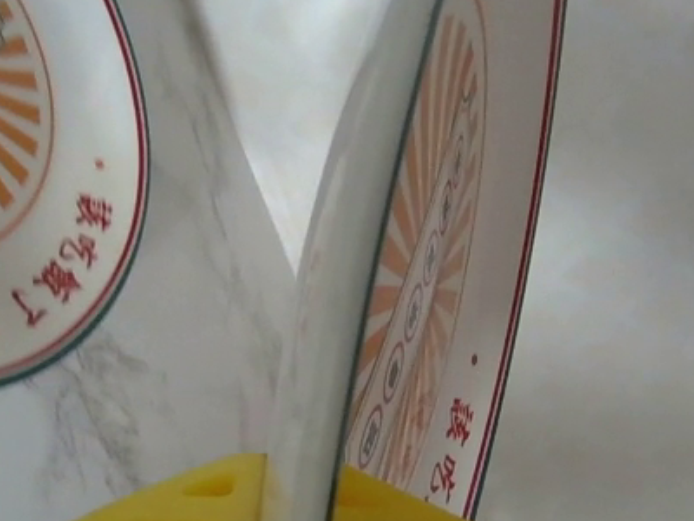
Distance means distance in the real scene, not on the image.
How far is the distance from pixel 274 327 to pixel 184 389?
112 mm

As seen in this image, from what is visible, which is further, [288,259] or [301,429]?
[288,259]

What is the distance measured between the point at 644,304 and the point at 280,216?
23.3 centimetres

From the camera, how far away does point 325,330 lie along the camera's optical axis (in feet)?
0.202

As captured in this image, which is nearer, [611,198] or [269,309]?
[611,198]

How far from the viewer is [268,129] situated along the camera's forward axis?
423 mm

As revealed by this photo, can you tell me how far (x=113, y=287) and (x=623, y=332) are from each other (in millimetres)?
323

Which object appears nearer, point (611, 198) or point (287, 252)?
point (611, 198)

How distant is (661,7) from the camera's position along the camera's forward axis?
337 mm

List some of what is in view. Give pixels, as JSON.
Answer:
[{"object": "round sunburst plate", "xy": [457, 219]}]

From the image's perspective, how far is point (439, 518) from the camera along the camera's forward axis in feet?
0.244

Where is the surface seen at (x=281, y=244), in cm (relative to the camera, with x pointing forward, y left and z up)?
(46.8, 4.5, 1.1)

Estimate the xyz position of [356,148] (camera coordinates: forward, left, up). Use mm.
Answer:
(63, -1, 10)

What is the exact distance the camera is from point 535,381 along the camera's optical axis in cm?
48.0

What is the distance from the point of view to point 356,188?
62 mm

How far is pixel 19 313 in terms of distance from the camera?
0.724 feet

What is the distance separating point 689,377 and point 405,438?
347mm

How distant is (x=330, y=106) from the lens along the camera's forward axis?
0.405 metres
